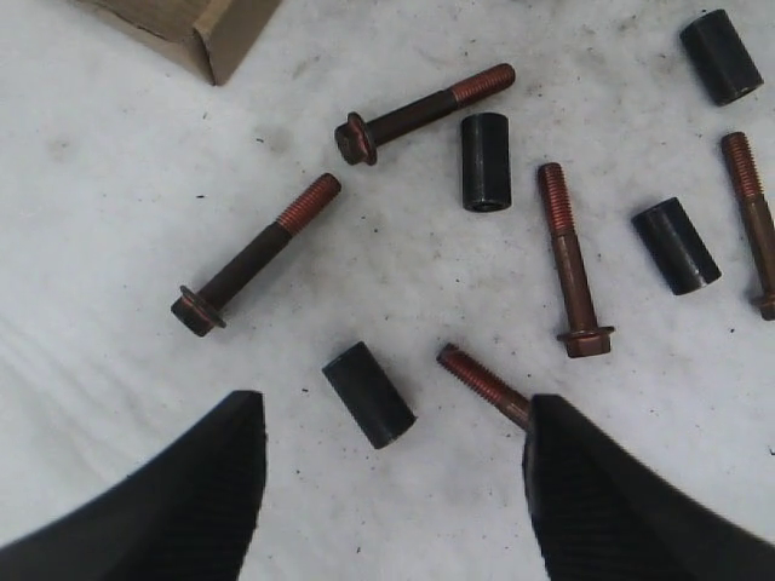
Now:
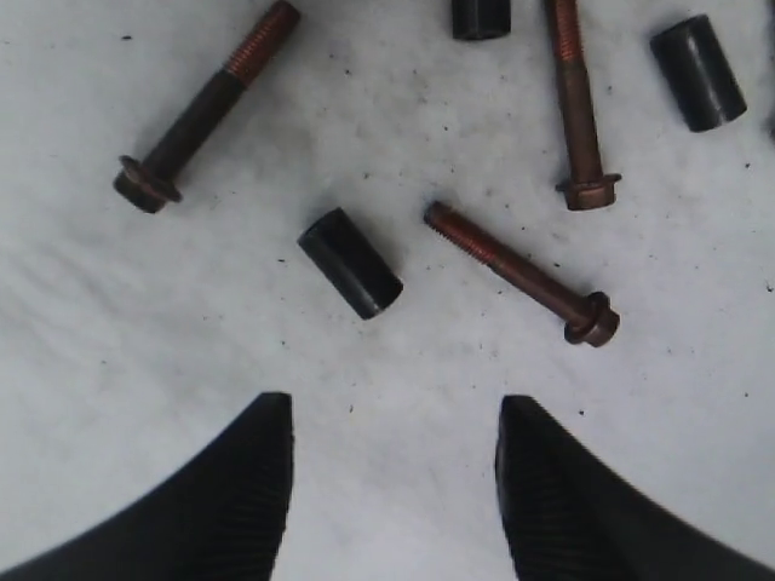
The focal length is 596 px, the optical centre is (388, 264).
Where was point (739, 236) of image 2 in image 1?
[735, 396]
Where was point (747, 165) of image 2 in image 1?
[732, 330]
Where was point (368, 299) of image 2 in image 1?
[382, 428]
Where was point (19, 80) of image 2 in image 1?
[110, 224]
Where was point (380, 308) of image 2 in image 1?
[393, 436]
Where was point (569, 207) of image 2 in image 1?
[570, 355]
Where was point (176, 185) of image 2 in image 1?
[222, 315]
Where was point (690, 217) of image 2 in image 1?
[686, 374]
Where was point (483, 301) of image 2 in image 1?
[492, 444]
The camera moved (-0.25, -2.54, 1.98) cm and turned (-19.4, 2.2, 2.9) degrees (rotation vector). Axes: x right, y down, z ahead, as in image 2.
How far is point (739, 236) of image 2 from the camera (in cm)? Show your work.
In image 1: (735, 396)
Lens distortion: small
With the camera's turn undone = (735, 396) rotated by (19.4, -2.2, -2.9) degrees = (702, 175)
Shift in y = 175 - 236 = -61 px
Pixels from centre = 175 - 264 = -89 px
Depth = (focal length × move down - pixels from centre × move ahead) / shift = (596 × (-2.54) - (-89) × 1.98) / (-61) = (-1513.84 - (-176.22)) / (-61) = -1337.62 / (-61) = 21.9 cm
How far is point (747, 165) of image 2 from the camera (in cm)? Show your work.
In image 1: (732, 330)
Lens distortion: small
With the camera's turn undone = (732, 330) rotated by (19.4, -2.2, -2.9) degrees = (708, 109)
Shift in y = 109 - 165 = -56 px
Pixels from centre = 109 - 264 = -155 px
Depth = (focal length × move down - pixels from centre × move ahead) / shift = (596 × (-2.54) - (-155) × 1.98) / (-56) = (-1513.84 - (-306.9)) / (-56) = -1206.94 / (-56) = 21.6 cm
